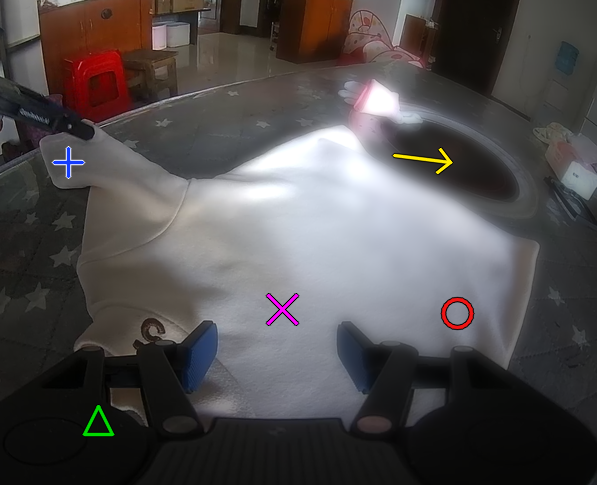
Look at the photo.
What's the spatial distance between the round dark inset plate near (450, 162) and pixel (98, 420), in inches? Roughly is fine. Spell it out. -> eighteen inches
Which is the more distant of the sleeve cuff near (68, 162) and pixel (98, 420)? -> the sleeve cuff near (68, 162)
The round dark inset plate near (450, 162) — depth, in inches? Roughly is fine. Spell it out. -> sixteen inches
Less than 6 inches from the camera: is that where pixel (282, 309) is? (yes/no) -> no
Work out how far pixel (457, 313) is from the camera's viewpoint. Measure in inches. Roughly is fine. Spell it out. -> nine inches
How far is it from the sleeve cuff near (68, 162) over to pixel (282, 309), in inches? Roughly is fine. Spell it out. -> ten inches
